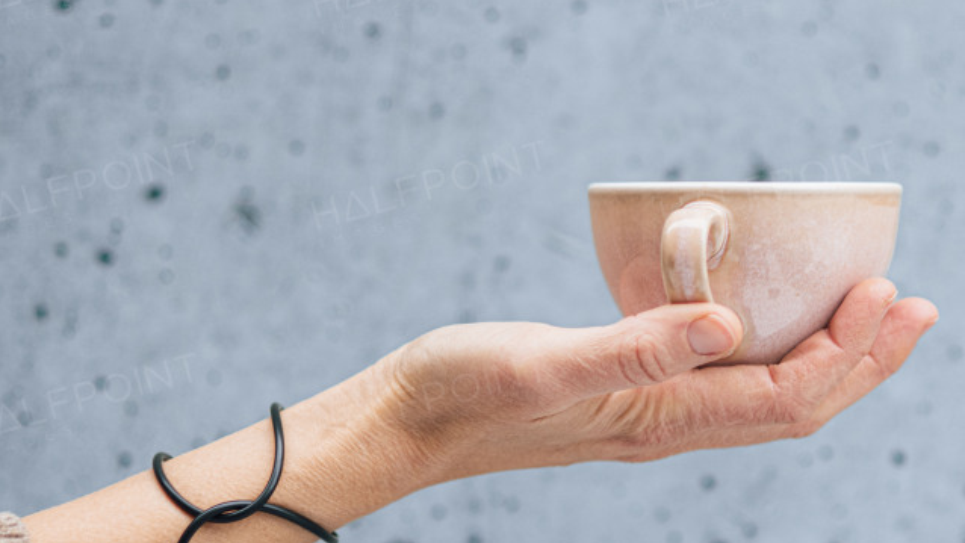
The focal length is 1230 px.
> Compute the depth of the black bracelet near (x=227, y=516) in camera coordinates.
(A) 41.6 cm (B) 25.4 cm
A
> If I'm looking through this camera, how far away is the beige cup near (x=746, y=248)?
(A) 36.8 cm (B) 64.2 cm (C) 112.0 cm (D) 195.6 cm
A
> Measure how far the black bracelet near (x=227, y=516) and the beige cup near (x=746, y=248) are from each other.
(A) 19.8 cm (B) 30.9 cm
A
